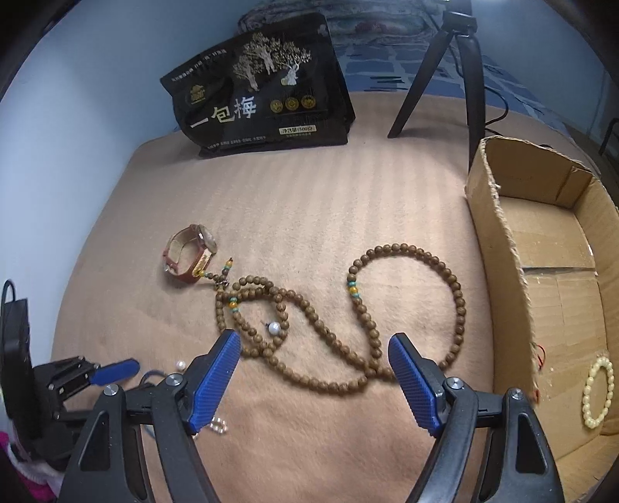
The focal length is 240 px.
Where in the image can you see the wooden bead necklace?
(309,309)

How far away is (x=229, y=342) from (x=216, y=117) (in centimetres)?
30.1

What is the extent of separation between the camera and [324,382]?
0.139m

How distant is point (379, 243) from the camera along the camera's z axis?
181 millimetres

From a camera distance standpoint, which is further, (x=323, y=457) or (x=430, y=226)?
(x=430, y=226)

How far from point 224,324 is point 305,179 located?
160 mm

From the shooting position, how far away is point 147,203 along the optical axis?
0.997 feet

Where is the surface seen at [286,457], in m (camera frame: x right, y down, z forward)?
(-0.017, 0.126, 0.122)

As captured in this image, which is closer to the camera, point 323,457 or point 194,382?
point 194,382

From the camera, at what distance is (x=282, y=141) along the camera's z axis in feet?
0.867

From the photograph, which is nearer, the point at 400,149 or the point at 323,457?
the point at 323,457

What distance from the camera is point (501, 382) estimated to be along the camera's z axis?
0.316 ft

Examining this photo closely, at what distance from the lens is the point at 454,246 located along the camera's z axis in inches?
6.42

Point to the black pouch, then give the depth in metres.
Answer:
[263, 92], 0.219 metres

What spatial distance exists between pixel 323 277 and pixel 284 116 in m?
0.198

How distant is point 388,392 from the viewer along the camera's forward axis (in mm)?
130

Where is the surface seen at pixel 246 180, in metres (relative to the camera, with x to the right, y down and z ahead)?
(-0.076, -0.104, 0.257)

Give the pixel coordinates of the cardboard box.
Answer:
[499, 247]

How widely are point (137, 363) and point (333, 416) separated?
19.6 cm

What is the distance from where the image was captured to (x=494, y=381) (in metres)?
0.109
